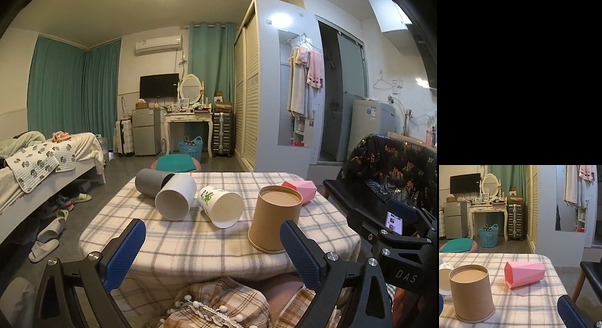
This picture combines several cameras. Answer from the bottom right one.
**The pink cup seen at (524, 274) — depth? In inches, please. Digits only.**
13.1

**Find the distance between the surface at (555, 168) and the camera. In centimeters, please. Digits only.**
129.1

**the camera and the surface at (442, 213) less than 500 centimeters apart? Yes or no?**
Yes.

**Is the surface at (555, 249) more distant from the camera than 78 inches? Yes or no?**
No.

